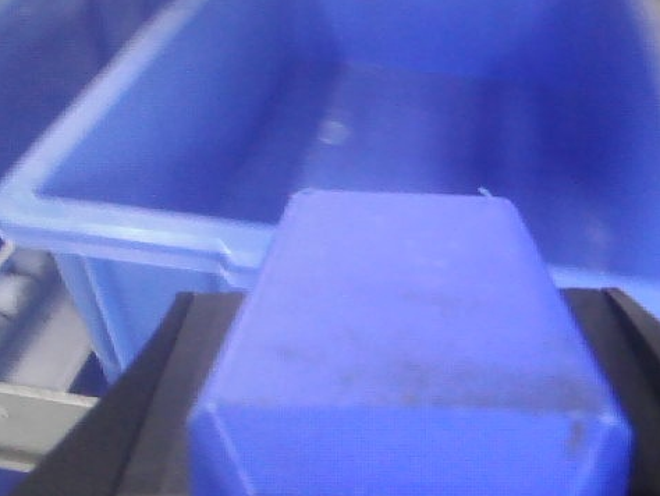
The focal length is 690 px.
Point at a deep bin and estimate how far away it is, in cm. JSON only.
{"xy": [350, 50], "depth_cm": 78.3}
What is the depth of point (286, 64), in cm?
77.1
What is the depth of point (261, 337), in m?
0.075
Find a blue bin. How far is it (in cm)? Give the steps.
Pixel: (405, 361)
Endpoints: (222, 349), (586, 349)
Size in the image = 586 - 222 = 364 px
Actual size: about 3.9 cm
Depth = focal length * actual size / size in the image = 690 * 3.9 / 364 = 7.4 cm
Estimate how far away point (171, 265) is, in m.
0.348
